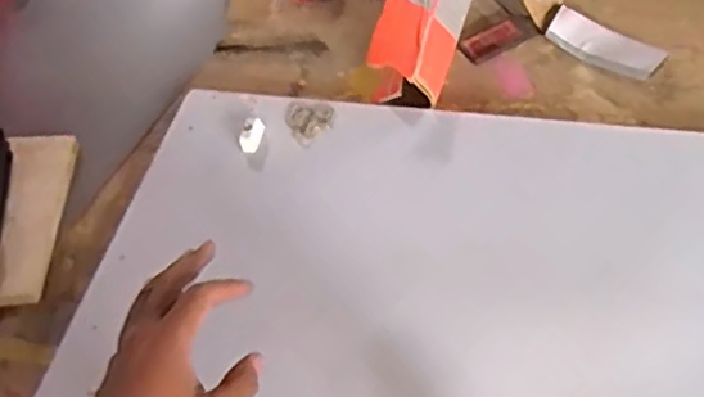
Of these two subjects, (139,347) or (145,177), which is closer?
(139,347)

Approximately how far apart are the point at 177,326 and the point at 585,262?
0.384 m

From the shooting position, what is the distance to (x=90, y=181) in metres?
1.001

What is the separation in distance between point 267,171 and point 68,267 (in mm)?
234

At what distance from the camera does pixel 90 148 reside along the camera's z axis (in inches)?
39.74

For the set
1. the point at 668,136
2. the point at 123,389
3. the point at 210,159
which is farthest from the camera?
the point at 210,159

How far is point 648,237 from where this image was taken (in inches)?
28.77

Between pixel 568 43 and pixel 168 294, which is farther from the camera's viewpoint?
pixel 568 43

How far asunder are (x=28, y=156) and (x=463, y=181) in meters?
0.486

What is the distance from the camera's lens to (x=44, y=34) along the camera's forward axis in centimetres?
105.9

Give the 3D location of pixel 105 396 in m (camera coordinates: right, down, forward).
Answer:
(-0.165, 0.133, 0.550)

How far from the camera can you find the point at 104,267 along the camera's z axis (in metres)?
0.816

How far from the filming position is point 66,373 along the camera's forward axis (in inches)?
30.49

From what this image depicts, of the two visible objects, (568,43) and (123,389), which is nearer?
(123,389)

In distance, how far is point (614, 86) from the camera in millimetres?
901

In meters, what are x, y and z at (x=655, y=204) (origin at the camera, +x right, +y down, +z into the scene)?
(0.298, 0.007, 0.747)

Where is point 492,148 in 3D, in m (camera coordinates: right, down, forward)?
(0.147, -0.052, 0.808)

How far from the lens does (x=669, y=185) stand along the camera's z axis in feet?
2.483

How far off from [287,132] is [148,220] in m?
0.178

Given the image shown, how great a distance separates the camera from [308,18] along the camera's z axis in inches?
41.99

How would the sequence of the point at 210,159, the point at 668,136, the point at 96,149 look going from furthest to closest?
the point at 96,149
the point at 210,159
the point at 668,136

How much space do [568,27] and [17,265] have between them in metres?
0.677

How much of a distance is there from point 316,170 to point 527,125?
23.3cm
